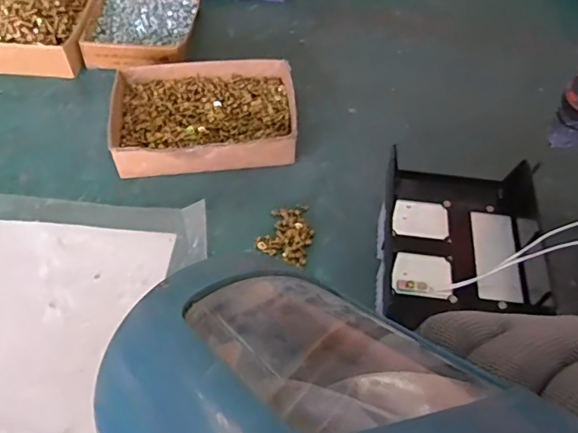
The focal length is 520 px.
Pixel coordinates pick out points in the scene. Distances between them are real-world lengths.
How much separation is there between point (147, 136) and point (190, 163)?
2.65 inches

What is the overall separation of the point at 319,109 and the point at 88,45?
315 mm

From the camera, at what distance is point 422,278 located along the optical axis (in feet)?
1.559

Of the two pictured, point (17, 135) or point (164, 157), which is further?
point (17, 135)

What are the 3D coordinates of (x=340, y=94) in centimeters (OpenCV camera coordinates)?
(6.9, -16.4, 69.8)

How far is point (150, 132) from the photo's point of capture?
2.005 feet

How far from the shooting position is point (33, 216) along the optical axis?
56.6cm

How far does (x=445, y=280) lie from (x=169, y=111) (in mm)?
385

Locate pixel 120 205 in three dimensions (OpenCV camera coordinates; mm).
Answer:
(-187, -12, 585)

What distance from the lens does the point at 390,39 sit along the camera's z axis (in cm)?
76.8

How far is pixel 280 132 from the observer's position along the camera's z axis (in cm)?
61.6

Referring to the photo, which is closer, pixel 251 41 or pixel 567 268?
pixel 567 268

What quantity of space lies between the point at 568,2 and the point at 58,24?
0.805 metres

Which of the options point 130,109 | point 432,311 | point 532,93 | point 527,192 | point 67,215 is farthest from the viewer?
point 532,93

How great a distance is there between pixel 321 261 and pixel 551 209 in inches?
11.21

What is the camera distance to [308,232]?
1.816 feet

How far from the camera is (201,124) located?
62.3cm

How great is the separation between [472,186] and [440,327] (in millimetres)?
408

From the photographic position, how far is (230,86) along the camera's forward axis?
0.672m

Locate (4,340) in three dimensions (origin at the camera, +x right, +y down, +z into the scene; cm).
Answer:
(-25.7, 11.2, 48.1)

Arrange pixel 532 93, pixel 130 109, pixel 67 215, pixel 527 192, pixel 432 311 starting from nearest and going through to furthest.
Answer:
pixel 432 311
pixel 527 192
pixel 67 215
pixel 130 109
pixel 532 93

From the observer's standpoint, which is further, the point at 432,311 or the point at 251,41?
the point at 251,41

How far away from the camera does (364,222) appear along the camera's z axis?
56.6 centimetres
